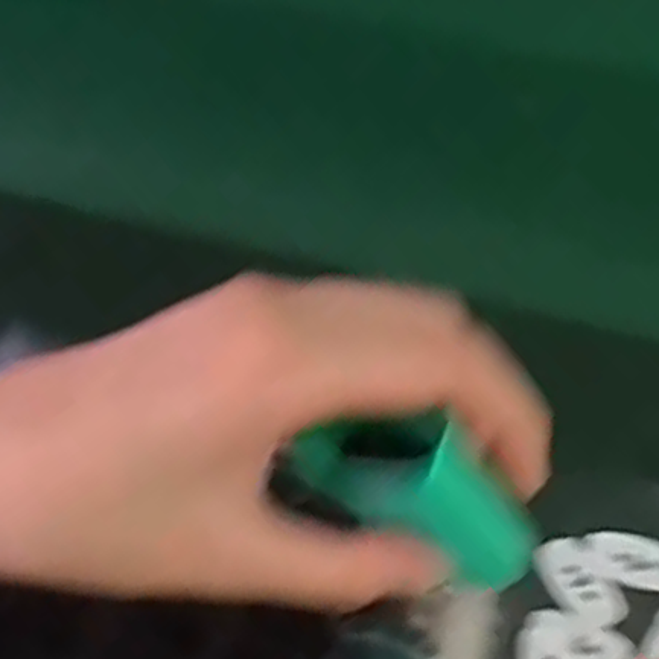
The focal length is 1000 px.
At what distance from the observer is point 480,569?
9.72 inches

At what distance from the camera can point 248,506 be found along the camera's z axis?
0.218 m

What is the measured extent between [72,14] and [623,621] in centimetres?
40.6

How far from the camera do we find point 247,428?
0.209 m

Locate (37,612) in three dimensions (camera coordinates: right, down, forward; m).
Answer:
(-0.094, 0.091, 0.314)

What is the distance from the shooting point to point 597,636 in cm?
32.5

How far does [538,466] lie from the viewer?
226mm

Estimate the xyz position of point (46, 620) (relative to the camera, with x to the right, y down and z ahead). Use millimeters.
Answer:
(-90, 93, 313)

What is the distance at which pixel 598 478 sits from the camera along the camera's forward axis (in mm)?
403

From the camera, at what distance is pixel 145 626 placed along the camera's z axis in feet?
1.020

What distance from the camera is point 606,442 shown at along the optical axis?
405 millimetres

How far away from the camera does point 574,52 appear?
57.5 centimetres

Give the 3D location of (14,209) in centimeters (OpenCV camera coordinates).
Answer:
(-13.6, -5.2, 42.2)
